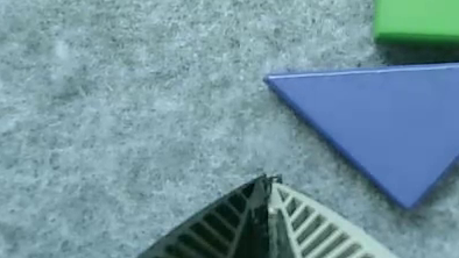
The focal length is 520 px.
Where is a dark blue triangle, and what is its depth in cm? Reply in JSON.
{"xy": [403, 121], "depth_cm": 11.6}
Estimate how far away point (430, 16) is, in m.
0.117
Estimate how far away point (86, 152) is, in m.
0.131
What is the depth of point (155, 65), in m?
0.131
